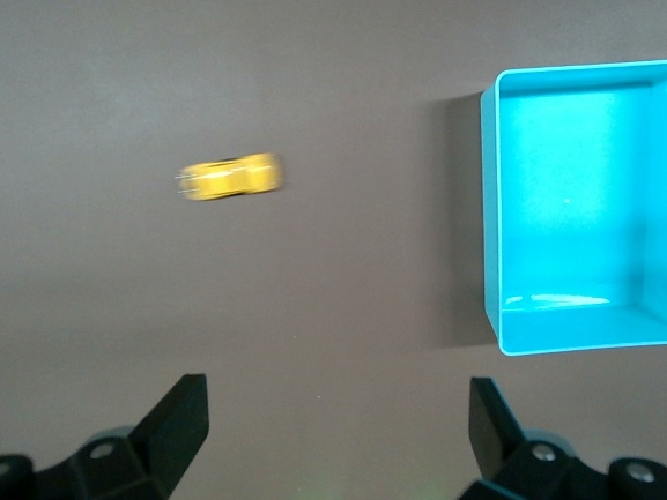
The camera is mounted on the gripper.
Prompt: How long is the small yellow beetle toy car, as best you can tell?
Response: 0.135 m

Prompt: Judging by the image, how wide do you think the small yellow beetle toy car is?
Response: 0.045 m

